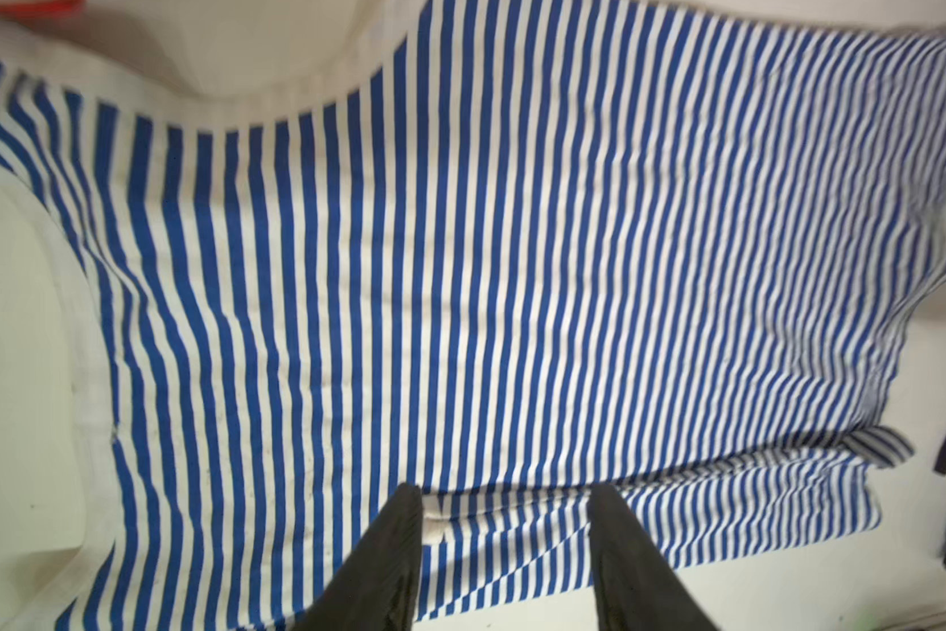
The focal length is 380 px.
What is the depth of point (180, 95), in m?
0.151
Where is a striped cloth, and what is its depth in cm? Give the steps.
Location: (506, 276)
Opposite edges: (99, 326), (939, 217)
Size in the image = √((939 - 99)² + (326 - 217)²) = 847 px
Real size ≈ 48.7 cm
Distance from the camera = focal length · real size / size in the image = 380 · 48.7 / 847 = 21.8 cm
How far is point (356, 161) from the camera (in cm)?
17.1
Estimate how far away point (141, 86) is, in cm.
14.8
